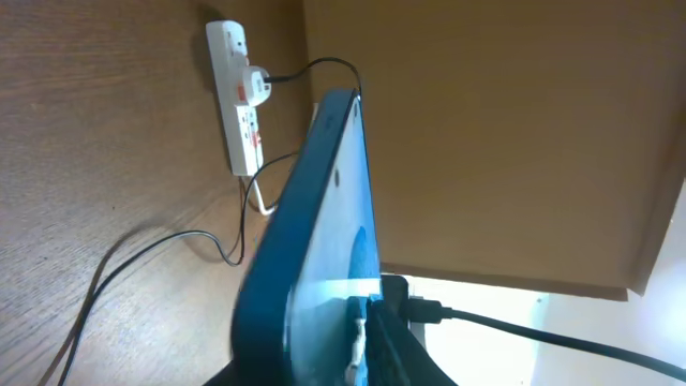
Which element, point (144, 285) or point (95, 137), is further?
point (144, 285)

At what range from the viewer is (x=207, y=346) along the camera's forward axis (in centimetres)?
45.5

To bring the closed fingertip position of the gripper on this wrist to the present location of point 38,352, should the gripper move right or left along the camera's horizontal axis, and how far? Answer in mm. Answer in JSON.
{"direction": "left", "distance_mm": 222}

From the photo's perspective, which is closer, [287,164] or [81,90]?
[81,90]

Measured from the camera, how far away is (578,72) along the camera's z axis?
0.688m

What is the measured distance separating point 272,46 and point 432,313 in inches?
22.04

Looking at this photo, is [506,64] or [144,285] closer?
[144,285]

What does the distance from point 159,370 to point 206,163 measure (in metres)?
0.242

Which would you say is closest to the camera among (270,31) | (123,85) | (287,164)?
(123,85)

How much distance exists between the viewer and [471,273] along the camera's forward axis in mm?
915

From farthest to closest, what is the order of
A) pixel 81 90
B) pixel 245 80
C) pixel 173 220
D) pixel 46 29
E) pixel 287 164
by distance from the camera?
pixel 287 164 → pixel 245 80 → pixel 173 220 → pixel 81 90 → pixel 46 29

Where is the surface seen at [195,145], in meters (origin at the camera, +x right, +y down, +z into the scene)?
(-0.181, -0.059, 0.423)

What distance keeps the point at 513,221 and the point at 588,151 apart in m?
0.218

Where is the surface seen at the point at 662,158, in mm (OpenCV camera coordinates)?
(653, -73, 704)

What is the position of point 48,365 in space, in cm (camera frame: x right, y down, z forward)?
(-22.2, 12.9, 26.0)

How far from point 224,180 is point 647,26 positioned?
2.619ft

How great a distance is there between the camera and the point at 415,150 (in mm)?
833

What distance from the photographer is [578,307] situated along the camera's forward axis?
199.5 centimetres

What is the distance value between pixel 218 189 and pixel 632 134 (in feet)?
2.633

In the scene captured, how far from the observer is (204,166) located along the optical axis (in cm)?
44.1

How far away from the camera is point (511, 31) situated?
2.271 ft

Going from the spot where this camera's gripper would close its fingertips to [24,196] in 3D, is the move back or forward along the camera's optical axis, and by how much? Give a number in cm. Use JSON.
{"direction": "forward", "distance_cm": 14.5}

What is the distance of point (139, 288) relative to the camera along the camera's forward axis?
1.124 feet

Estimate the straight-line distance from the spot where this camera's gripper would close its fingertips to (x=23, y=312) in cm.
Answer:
27.2

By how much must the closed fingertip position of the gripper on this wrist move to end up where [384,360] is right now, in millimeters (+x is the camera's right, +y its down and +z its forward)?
(10, 5, -14)

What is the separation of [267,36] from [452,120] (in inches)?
17.05

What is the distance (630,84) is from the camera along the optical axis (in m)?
0.673
